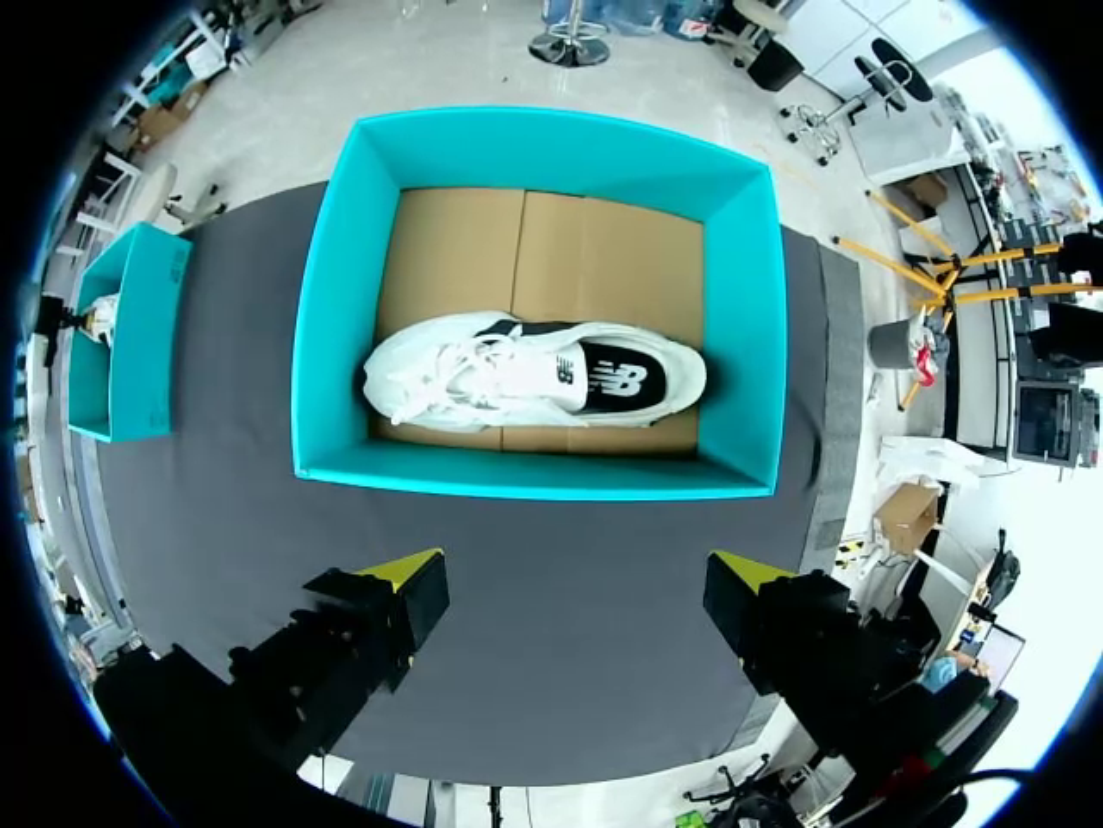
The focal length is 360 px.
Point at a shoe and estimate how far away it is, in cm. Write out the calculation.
Position in the image: (466, 371)
Opposite edges: (535, 323), (535, 425)
Size in the image = 425 - 323 = 102 px
Physical size ≈ 7.9 cm
Distance = focal length * physical size / size in the image = 360 * 7.9 / 102 = 27.9 cm
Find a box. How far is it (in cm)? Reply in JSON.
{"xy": [569, 154], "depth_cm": 26.3}
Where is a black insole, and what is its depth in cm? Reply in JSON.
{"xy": [626, 378], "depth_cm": 31.8}
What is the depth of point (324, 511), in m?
0.334
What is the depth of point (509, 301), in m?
0.344
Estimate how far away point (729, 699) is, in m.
0.458
